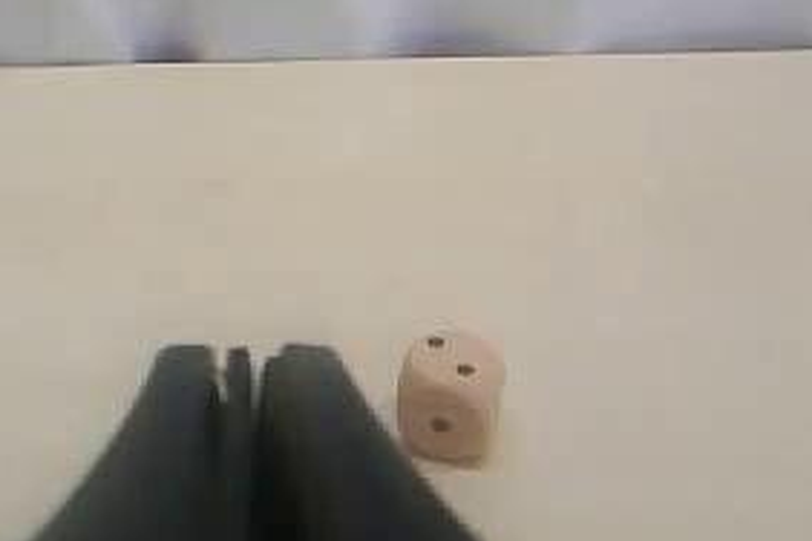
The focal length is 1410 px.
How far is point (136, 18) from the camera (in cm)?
68.6
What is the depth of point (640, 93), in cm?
65.9
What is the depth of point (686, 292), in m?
0.515
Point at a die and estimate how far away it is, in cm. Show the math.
Position in the image: (450, 387)
Edges: (438, 459), (459, 332)
Apparent span = sqrt((459 - 438)^2 + (459 - 332)^2) = 129 px
True span: about 3.9 cm
Distance = focal length * true span / apparent span = 1410 * 3.9 / 129 = 42.6 cm
